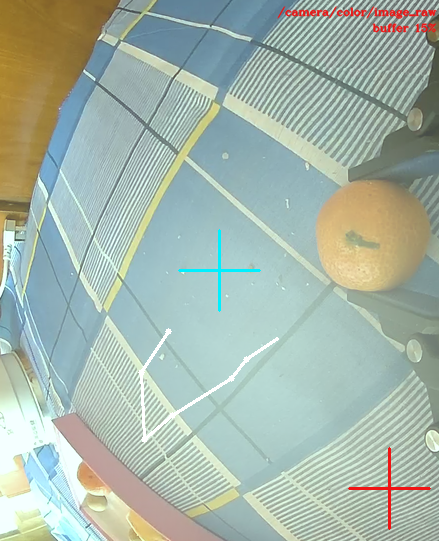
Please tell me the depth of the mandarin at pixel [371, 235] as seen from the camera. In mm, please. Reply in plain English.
I'd estimate 84 millimetres.
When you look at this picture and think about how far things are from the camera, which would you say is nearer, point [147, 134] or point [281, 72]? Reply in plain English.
It looks like point [281, 72] is nearer.
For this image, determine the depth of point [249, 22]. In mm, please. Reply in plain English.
Maybe 138 millimetres.
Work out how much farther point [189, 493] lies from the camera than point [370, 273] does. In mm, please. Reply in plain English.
Roughly 97 millimetres farther from the camera.
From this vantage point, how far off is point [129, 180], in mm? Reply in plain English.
Maybe 200 millimetres.
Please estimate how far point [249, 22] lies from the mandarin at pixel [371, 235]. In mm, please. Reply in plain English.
It's about 150 millimetres.
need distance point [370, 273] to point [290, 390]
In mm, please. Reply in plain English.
Straight line: 76 millimetres.
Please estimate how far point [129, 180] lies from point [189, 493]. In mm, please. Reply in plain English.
230 millimetres
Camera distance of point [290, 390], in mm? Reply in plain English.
About 137 millimetres.
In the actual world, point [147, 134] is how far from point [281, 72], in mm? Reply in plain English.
I'd say 100 millimetres.
